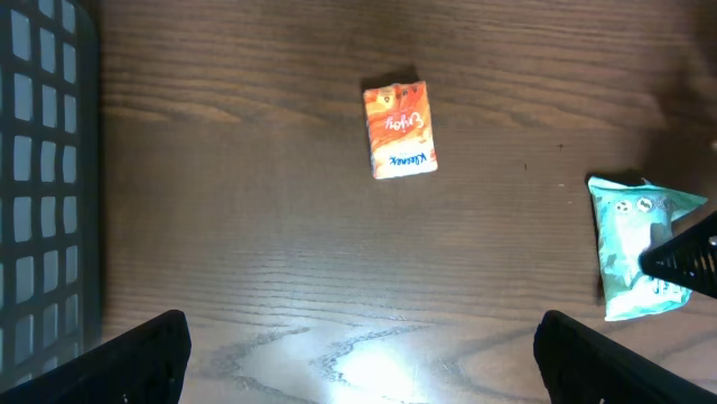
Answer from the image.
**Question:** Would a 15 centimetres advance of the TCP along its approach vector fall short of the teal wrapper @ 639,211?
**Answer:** yes

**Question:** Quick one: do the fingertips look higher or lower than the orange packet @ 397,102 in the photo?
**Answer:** lower

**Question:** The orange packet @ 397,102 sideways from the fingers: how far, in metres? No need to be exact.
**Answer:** right 0.03 metres

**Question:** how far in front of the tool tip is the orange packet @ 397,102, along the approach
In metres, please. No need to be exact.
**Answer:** about 0.23 metres

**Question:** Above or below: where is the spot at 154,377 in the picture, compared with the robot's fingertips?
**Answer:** below

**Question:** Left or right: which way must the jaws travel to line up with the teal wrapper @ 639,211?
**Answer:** right

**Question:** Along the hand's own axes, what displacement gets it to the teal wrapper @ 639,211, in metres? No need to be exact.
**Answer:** right 0.23 metres, then down 0.07 metres, then forward 0.20 metres

